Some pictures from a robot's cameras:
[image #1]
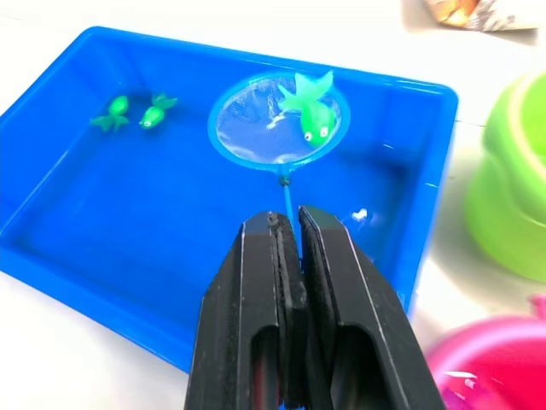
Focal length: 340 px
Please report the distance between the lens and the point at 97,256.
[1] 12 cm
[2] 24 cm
2
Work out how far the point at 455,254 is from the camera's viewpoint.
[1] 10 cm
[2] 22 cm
2
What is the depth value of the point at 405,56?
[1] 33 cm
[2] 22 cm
1
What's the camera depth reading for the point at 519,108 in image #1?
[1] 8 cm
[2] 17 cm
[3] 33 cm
2
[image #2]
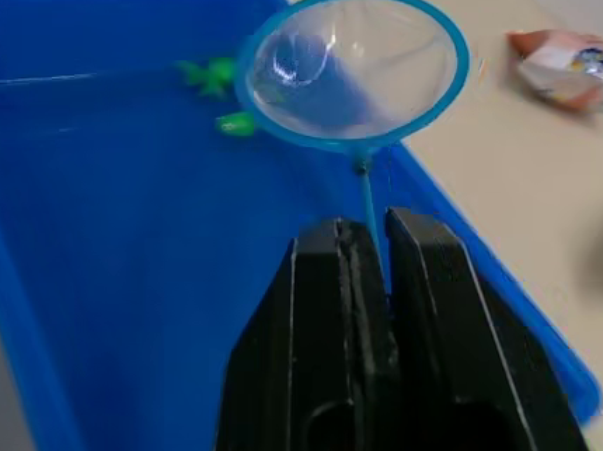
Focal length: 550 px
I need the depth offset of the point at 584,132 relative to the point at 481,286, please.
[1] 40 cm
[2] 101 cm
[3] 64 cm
1
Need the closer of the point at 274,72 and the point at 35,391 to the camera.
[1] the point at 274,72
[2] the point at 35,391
2
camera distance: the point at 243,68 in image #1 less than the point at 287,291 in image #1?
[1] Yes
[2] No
2
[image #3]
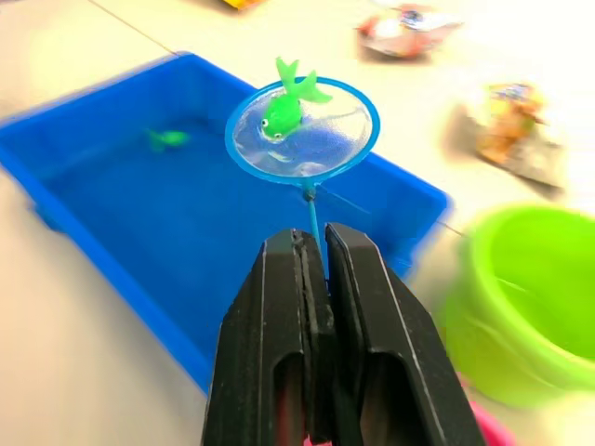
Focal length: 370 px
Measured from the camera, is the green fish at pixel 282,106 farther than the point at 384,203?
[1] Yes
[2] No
2
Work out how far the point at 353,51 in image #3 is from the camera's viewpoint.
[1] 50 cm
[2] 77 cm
1
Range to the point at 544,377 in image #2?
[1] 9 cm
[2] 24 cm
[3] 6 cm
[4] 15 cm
3
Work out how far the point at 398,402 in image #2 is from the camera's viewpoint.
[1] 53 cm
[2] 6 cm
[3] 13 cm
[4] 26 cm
2
